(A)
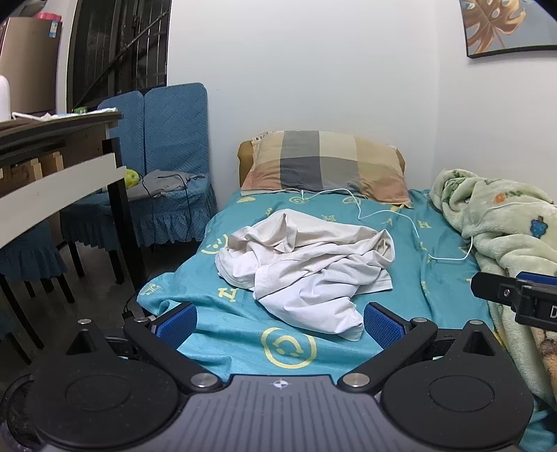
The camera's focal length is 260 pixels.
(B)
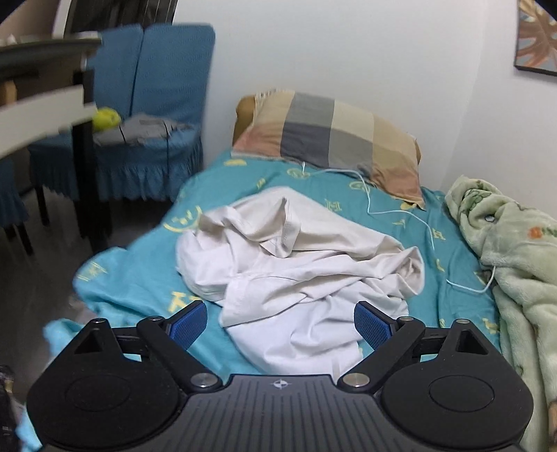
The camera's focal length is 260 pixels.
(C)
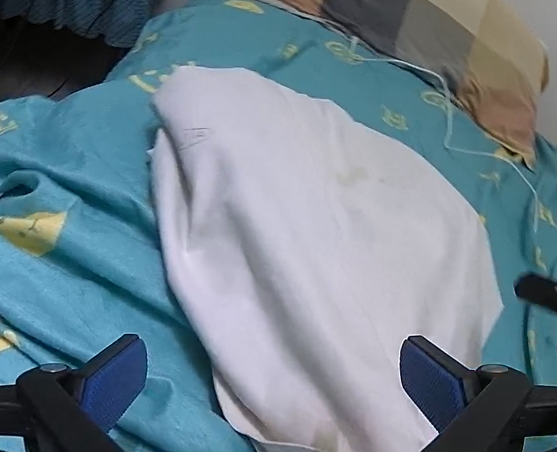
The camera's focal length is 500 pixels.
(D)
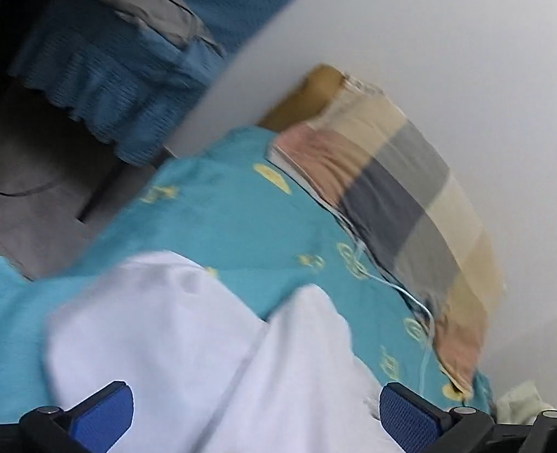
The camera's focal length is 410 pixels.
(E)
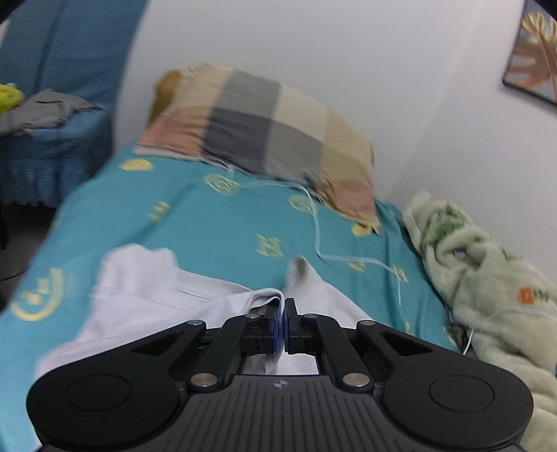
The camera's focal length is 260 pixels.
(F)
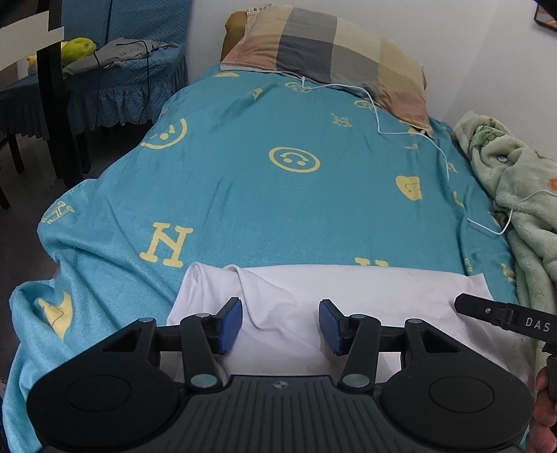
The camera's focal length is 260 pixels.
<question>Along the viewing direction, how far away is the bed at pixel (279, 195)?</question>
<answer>30 cm.</answer>
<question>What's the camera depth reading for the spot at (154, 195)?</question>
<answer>26 cm.</answer>
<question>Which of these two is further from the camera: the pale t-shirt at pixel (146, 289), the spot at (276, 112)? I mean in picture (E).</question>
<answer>The spot at (276, 112).</answer>
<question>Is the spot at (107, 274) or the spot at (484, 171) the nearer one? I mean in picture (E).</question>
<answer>The spot at (107, 274).</answer>
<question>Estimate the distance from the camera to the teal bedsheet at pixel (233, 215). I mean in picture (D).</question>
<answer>46 cm.</answer>
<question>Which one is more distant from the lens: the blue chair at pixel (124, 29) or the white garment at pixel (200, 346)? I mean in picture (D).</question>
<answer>The blue chair.</answer>
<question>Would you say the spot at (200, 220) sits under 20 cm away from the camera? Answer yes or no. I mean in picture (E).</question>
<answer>No.</answer>
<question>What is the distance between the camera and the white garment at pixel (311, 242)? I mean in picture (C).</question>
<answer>29 cm.</answer>
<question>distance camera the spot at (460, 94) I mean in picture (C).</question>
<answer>95 cm.</answer>
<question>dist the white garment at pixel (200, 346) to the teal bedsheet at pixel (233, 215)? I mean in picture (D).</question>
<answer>24 cm.</answer>
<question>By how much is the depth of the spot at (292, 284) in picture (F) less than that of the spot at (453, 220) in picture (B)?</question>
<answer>58 cm.</answer>
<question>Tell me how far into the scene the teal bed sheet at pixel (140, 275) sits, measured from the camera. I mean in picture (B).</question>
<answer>33 cm.</answer>
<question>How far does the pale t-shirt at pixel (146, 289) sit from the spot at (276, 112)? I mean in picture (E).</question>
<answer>62 cm.</answer>
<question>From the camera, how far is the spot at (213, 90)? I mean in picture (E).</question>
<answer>62 cm.</answer>
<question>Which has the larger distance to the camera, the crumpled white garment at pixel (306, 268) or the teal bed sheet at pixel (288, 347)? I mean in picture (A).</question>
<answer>The crumpled white garment.</answer>
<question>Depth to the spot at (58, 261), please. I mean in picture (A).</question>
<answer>84 cm.</answer>
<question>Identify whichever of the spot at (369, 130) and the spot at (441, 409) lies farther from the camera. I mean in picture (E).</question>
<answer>The spot at (369, 130).</answer>
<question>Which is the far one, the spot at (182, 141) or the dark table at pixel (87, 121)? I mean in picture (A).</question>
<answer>The spot at (182, 141).</answer>
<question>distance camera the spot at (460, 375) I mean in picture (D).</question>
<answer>82 cm.</answer>
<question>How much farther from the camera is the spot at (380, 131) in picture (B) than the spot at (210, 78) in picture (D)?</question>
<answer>22 cm.</answer>
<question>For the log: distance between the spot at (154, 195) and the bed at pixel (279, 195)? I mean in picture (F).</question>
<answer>14 cm.</answer>
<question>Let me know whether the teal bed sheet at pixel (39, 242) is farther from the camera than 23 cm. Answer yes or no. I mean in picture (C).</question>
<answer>Yes.</answer>
